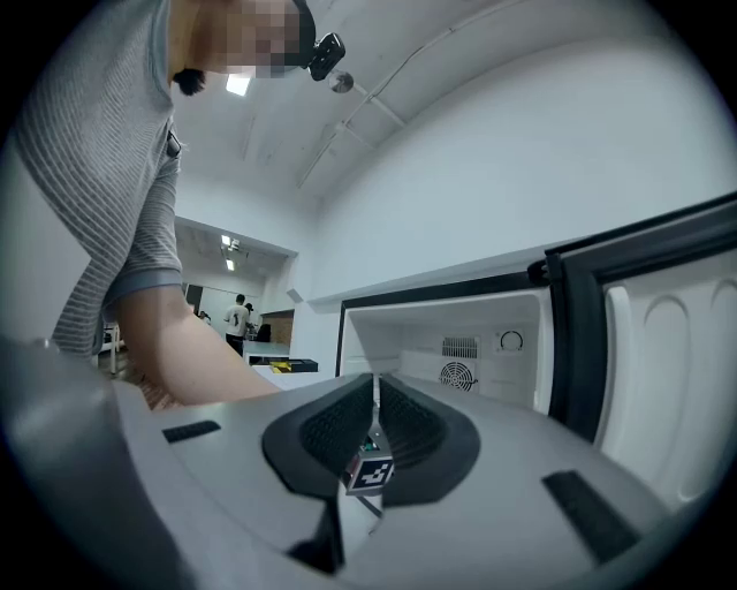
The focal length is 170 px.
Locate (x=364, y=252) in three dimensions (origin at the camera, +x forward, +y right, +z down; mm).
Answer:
(1362, -75, -298)

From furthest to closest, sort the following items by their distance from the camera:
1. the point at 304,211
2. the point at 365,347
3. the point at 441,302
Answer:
the point at 304,211 → the point at 365,347 → the point at 441,302

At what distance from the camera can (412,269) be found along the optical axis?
37.95 inches

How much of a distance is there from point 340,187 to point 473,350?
8.061 ft

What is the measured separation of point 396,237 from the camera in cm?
111.4

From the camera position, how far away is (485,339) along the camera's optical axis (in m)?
0.341

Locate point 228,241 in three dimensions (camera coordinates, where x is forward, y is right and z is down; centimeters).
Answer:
(323.0, -330.3, -111.7)

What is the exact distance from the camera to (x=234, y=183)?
167.8 centimetres

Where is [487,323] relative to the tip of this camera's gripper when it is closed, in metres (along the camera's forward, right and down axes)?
(0.227, 0.250, 0.017)

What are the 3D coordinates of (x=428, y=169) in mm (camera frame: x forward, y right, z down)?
(1012, 368, -809)

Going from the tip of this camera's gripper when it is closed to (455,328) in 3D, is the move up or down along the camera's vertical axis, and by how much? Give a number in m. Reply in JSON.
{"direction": "down", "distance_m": 0.041}

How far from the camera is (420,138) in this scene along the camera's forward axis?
1.137 meters

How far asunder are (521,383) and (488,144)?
1142 millimetres

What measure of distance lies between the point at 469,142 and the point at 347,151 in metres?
1.503

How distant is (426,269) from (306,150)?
225.1 cm

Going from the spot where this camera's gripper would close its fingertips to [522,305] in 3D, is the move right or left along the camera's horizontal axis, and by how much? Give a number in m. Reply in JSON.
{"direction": "right", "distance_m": 0.197}

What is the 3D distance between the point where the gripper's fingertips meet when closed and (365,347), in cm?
32.9

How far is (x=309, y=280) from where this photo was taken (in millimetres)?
2199

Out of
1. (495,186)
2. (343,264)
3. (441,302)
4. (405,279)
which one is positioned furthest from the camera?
(343,264)

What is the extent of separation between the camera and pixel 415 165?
1126 mm

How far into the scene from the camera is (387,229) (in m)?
1.205

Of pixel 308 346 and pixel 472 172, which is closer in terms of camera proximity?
pixel 472 172

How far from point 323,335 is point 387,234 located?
1.235 m

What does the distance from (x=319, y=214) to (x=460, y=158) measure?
2136 mm

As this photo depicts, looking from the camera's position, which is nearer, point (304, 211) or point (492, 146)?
point (492, 146)

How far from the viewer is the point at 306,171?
78.40 inches
